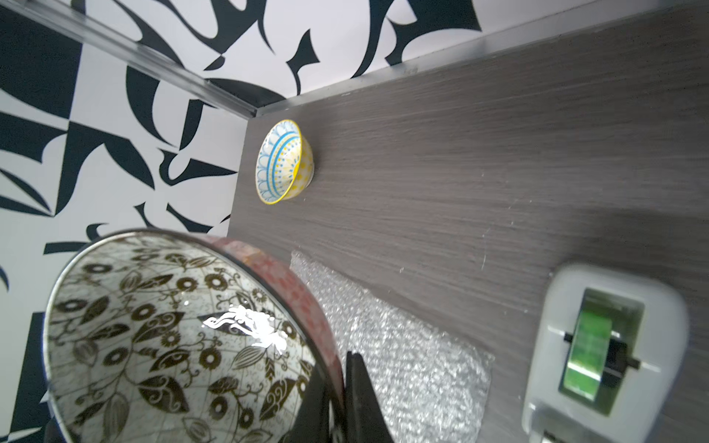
Next, the distance between the point at (203,277) and the point at (117,270).
[a] 32 mm
[b] 17 mm
[c] 9 mm
Answer: [a] 32 mm
Next, the distance between the point at (578,316) and the point at (345,48).
[a] 104 mm
[b] 54 mm
[c] 380 mm
[d] 199 mm
Answer: [c] 380 mm
Next, the distance between the point at (248,390) and the point at (322,210).
[a] 275 mm
[b] 583 mm
Answer: [a] 275 mm
what is distance of the point at (322,210) to the camera
[a] 764 mm
[b] 387 mm
Answer: [b] 387 mm
